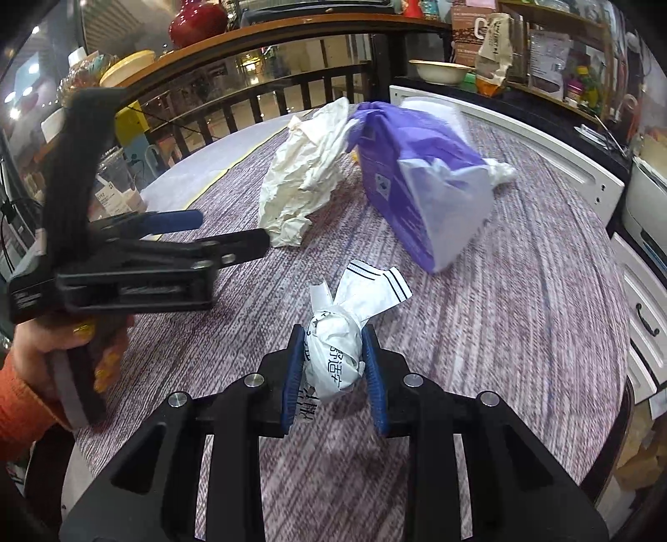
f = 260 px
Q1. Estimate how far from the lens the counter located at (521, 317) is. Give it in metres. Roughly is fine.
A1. Estimated at 0.14 metres.

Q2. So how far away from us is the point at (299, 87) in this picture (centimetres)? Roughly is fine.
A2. 112 centimetres, roughly.

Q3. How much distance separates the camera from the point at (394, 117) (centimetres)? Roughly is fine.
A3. Maybe 14 centimetres.

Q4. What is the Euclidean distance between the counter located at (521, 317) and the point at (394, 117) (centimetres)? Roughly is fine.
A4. Estimated: 16 centimetres.

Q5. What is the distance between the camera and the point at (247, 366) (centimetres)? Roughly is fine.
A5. About 15 centimetres from the camera.

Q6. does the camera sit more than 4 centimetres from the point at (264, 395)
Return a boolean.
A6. true

